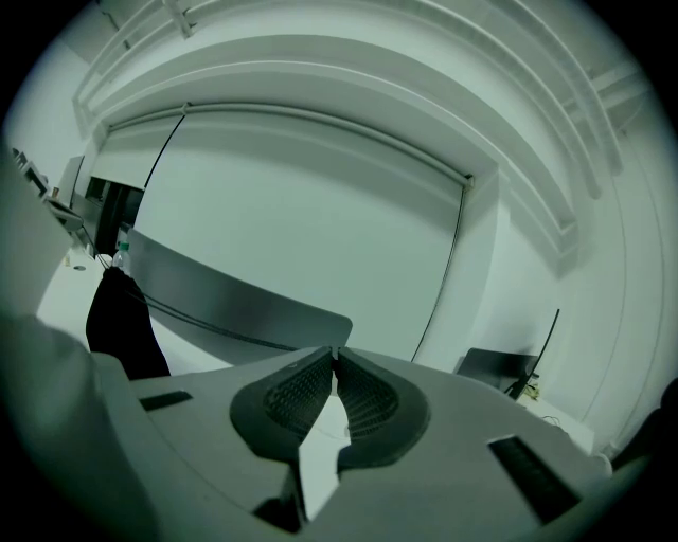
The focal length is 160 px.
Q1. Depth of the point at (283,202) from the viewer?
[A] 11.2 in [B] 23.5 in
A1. B

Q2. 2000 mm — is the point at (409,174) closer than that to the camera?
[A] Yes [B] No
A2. A

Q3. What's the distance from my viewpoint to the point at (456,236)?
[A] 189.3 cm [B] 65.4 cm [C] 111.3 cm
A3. B

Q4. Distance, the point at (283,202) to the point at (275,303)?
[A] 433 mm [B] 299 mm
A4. A

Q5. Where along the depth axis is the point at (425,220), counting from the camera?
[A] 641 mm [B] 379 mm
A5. A

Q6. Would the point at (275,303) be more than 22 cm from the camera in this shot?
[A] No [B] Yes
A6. B

